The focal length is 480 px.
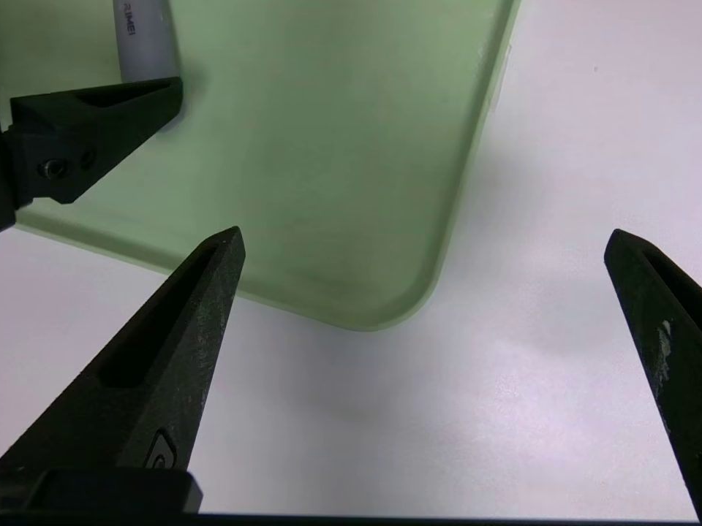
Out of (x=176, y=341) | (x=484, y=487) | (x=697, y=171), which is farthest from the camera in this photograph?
(x=484, y=487)

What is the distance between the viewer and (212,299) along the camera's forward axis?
3.92 inches

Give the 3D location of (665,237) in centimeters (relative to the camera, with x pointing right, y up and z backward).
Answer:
(14.0, 1.1, -20.2)

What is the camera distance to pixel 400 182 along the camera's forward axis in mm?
217

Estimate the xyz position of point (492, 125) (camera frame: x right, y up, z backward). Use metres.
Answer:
(0.064, 0.062, -0.210)

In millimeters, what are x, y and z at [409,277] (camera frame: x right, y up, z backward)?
(28, -7, -220)

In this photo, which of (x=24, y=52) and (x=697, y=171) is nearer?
(x=697, y=171)

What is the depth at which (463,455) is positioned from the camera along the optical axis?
0.224m

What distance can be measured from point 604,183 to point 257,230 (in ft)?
0.526

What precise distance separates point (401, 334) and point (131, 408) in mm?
165

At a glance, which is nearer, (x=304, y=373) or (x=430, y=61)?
(x=430, y=61)

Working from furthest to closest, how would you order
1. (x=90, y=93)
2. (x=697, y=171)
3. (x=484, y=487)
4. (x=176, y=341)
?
(x=484, y=487) > (x=697, y=171) > (x=90, y=93) > (x=176, y=341)

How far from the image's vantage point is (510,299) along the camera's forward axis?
0.215 metres

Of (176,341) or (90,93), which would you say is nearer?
(176,341)

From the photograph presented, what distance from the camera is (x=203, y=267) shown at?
0.103m

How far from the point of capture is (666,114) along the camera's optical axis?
19.8cm

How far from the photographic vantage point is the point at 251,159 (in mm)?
227

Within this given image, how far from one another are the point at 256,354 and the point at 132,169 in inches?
4.26

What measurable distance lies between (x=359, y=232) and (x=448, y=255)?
0.043 m

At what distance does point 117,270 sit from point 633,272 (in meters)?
0.229

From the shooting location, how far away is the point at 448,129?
0.211 metres

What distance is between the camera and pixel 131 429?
0.066 meters

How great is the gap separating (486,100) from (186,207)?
149mm
